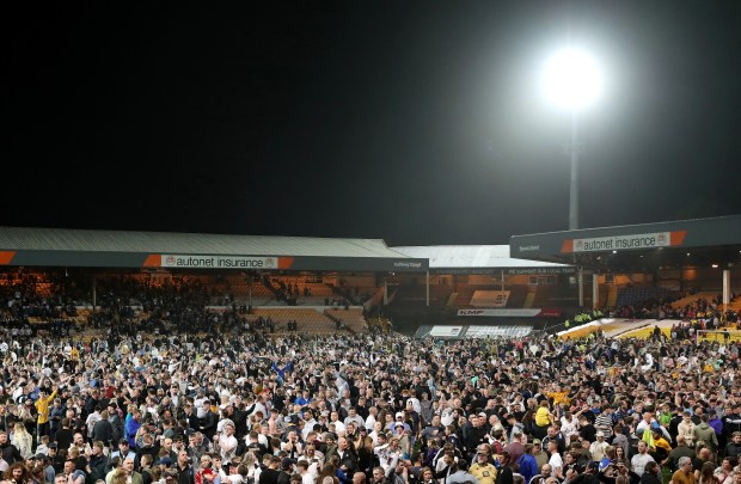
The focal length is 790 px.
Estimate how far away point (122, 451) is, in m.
9.73
